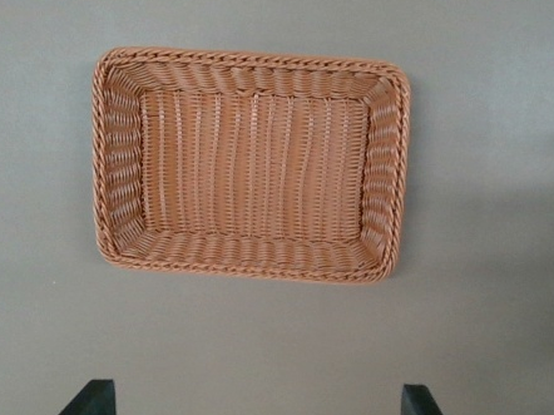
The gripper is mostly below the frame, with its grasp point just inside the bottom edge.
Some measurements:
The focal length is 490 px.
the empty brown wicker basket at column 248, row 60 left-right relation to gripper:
left
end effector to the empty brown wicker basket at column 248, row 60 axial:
377 mm
